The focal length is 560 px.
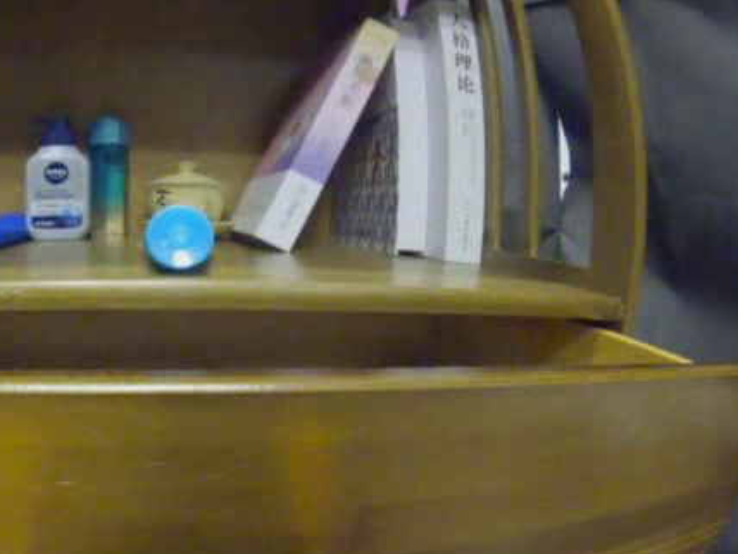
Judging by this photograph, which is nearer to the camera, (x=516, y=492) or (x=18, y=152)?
(x=516, y=492)

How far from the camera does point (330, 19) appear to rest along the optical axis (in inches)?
23.28

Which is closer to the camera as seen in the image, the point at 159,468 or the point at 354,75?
the point at 159,468

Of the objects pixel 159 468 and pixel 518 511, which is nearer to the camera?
pixel 159 468

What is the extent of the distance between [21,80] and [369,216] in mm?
383

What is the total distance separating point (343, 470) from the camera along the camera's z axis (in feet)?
0.42

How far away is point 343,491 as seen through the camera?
12.9 centimetres

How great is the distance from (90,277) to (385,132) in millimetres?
326

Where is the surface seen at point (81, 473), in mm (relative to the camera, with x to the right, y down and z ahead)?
(-62, 50, 104)

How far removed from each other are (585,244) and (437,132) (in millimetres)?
606

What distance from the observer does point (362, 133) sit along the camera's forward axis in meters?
0.52

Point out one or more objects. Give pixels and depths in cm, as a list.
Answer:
- wooden countertop [428, 289]: 26.6 cm
- small lidded jar [185, 192]: 46.2 cm
- lotion bottle [57, 180]: 44.9 cm
- wooden drawer [152, 478]: 11.0 cm

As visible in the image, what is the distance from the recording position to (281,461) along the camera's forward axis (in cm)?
12.1

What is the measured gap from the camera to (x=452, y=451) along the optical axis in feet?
0.46

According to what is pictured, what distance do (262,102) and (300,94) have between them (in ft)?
0.17

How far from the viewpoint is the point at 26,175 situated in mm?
440

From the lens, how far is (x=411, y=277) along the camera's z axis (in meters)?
0.31

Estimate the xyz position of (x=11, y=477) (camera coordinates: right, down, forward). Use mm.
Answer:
(-78, 51, 97)
